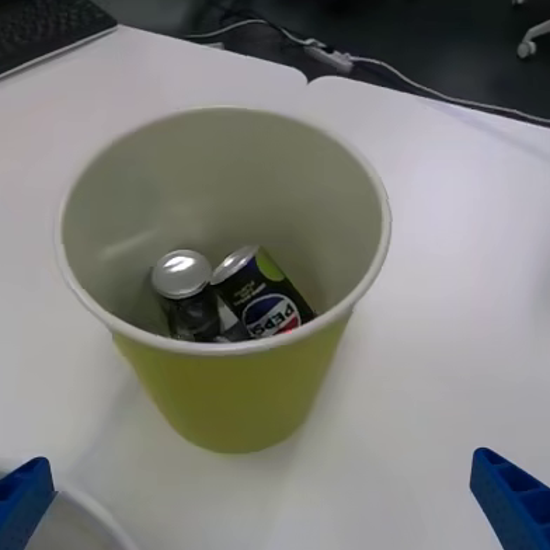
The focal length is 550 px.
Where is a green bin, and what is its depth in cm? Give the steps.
Position in the image: (233, 403)
Endpoints: (145, 389), (283, 115)
Apparent size = √((283 − 145)² + (389 − 115)²) = 307 px
Actual size ≈ 21.9 cm
Distance = focal length × actual size / apparent size = 550 × 21.9 / 307 = 39.2 cm
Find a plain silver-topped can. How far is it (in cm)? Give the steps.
Position in the image: (184, 286)
Endpoints: (160, 302), (214, 291)
Apparent size = √((214 − 160)² + (302 − 291)²) = 55 px
Actual size ≈ 4.6 cm
Distance = focal length × actual size / apparent size = 550 × 4.6 / 55 = 46.0 cm
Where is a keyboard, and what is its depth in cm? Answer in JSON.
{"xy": [4, 38], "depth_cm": 83.5}
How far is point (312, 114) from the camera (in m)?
0.759
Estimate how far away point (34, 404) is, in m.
0.517
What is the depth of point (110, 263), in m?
0.408
